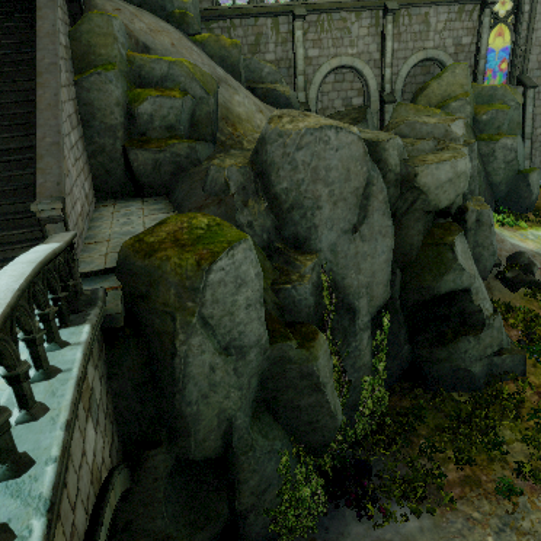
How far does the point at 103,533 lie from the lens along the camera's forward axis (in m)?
5.10

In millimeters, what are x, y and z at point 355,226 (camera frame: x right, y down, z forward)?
(2039, -1082, 11366)

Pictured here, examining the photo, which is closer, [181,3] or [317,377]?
[317,377]

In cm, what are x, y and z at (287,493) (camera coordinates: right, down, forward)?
(33, 466, 980)

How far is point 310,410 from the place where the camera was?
32.4ft

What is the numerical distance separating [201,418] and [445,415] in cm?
818

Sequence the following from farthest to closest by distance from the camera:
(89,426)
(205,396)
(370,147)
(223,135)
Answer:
(223,135) > (370,147) > (205,396) > (89,426)

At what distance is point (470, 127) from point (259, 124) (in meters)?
13.2

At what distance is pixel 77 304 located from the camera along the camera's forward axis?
6774 mm

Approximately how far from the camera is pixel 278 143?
34.8ft

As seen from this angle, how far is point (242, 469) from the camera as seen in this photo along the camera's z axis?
8.83 metres

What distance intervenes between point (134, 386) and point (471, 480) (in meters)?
8.69

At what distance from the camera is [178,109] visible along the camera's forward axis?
45.3 ft

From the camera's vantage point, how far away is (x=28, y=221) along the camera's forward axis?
9.24 meters

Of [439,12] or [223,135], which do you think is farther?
[439,12]

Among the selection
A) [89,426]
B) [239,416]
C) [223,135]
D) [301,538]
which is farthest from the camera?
[223,135]

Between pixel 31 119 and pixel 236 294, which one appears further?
pixel 31 119

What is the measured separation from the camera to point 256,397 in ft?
30.9

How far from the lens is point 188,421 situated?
7.84 m

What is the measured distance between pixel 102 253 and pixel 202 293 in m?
3.13

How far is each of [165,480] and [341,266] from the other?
238 inches

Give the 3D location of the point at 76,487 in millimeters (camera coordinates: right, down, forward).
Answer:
(-1939, 2159, 4586)

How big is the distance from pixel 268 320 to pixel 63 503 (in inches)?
239
